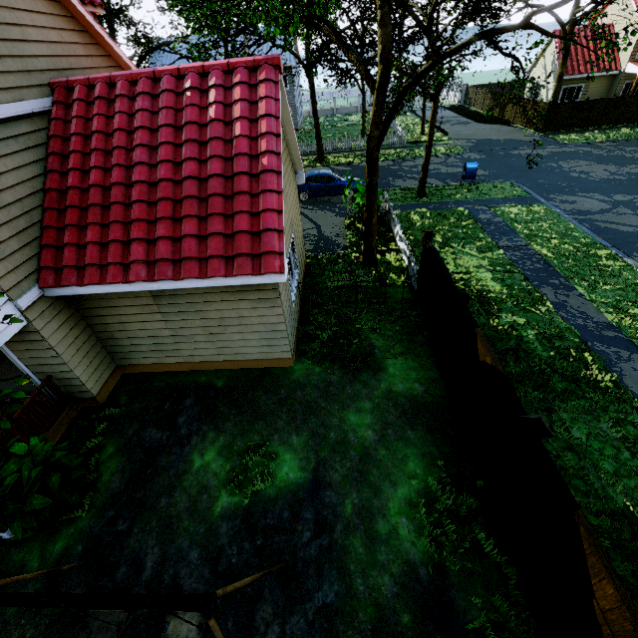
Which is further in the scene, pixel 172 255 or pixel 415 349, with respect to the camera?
pixel 415 349

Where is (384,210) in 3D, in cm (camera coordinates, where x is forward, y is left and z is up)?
(1656, -339, 562)

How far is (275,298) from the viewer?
740 cm

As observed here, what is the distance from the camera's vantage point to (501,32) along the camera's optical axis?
8188mm

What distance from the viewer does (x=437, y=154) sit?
2545cm

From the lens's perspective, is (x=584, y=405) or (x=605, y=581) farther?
(x=584, y=405)

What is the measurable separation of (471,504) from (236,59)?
10.2 m

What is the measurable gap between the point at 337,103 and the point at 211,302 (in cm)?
6612

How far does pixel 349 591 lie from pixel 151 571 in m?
3.40

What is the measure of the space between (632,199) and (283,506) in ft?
69.7

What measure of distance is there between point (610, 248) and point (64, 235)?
17.8 meters

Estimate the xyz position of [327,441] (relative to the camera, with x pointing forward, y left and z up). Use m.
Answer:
(7.01, -0.19, -2.68)

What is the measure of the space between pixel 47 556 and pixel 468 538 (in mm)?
7475

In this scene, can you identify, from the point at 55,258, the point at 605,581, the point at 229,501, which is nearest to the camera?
the point at 605,581

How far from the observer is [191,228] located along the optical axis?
21.4 ft

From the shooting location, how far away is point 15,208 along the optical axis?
6.38m

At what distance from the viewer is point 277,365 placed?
8.87 meters

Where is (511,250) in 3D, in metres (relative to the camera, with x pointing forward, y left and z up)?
(12.87, -7.78, 2.75)

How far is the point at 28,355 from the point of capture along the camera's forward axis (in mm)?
7203

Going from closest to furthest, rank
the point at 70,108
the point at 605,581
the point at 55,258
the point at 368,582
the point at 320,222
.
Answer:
1. the point at 605,581
2. the point at 368,582
3. the point at 55,258
4. the point at 70,108
5. the point at 320,222

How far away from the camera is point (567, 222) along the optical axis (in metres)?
14.5

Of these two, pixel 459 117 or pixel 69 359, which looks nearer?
pixel 69 359

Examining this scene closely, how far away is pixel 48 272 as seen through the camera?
669cm
